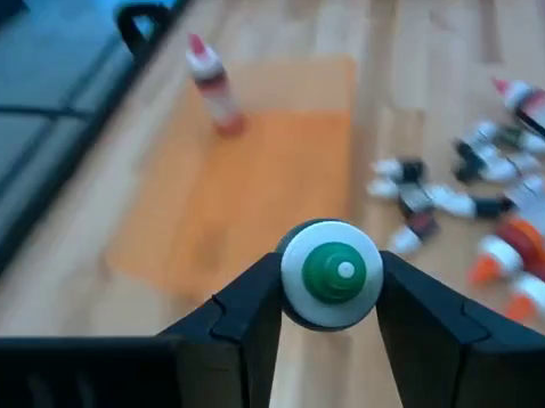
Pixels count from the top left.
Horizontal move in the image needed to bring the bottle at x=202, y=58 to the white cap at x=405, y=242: right.
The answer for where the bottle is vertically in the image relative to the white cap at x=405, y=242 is up.
